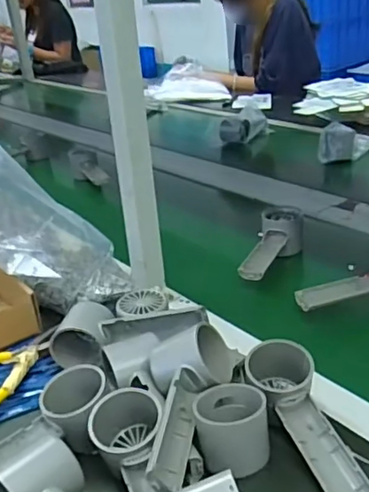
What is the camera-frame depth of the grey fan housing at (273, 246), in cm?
74.7
